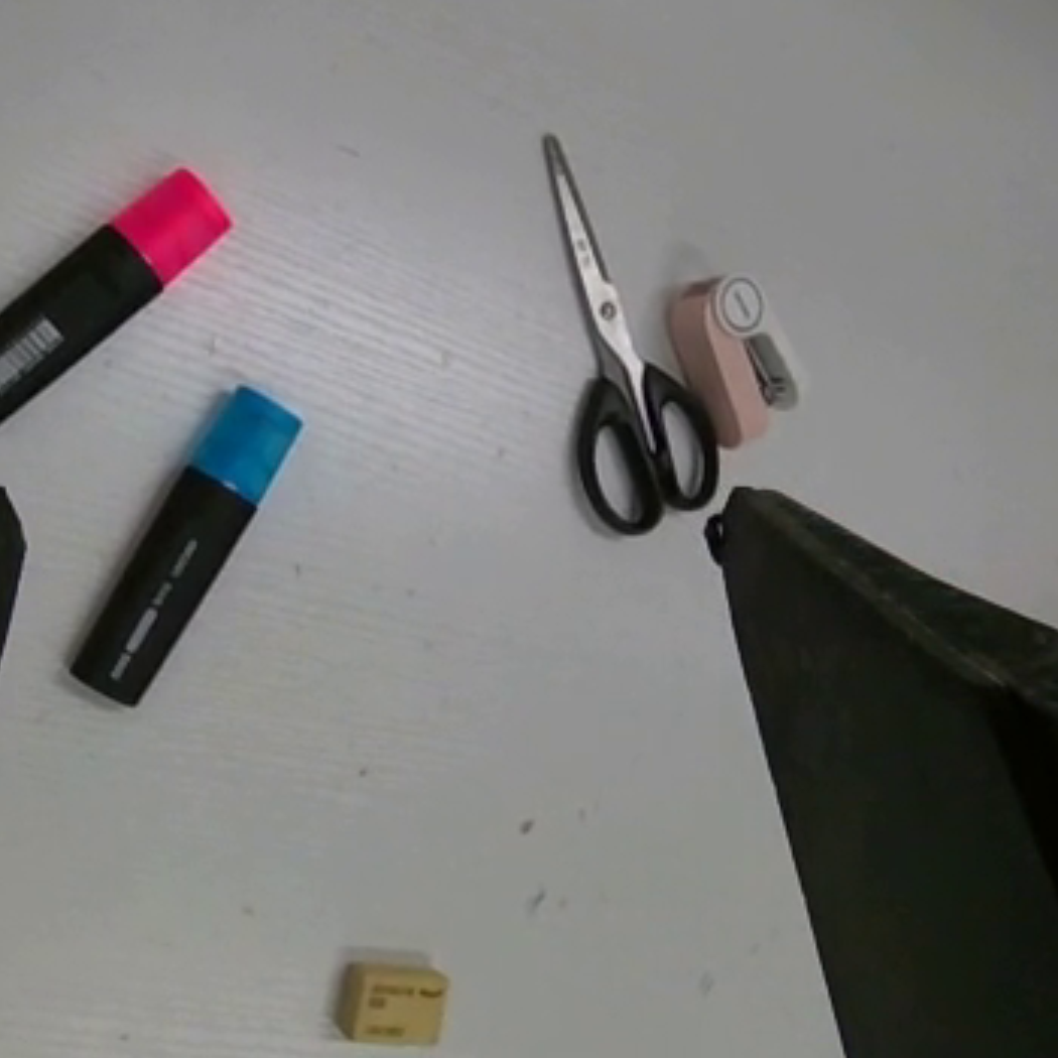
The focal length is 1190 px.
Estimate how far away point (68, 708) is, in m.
0.360
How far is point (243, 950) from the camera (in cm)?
37.8
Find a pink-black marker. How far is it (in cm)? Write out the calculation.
Location: (152, 243)
Edge pixels: (53, 269), (107, 335)
Size in pixels = √((107 − 53)² + (335 − 269)²) = 85 px
Real size ≈ 2.5 cm
Depth = focal length × real size / size in pixels = 1190 × 2.5 / 85 = 35.0 cm
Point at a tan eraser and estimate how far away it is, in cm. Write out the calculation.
Location: (388, 1002)
Edge pixels: (340, 1000), (442, 1007)
Size in pixels = √((442 − 340)² + (1007 − 1000)²) = 102 px
Real size ≈ 3.5 cm
Depth = focal length × real size / size in pixels = 1190 × 3.5 / 102 = 40.8 cm
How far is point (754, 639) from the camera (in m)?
0.140
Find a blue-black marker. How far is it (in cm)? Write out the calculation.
Location: (219, 488)
Edge pixels: (100, 689), (274, 399)
Size in pixels = √((274 − 100)² + (689 − 399)²) = 338 px
Real size ≈ 10.3 cm
Depth = focal length × real size / size in pixels = 1190 × 10.3 / 338 = 36.3 cm
